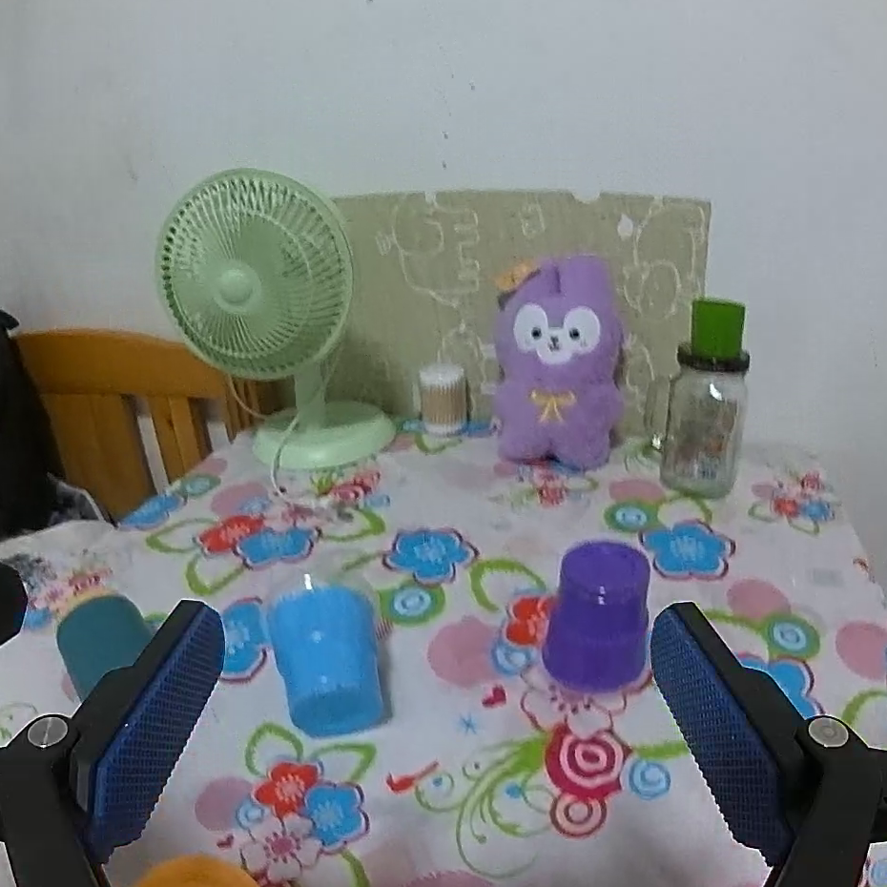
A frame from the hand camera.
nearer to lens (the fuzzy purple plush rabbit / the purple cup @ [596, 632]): the purple cup
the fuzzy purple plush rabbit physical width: 4.9 inches
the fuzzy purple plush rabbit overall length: 8.8 inches
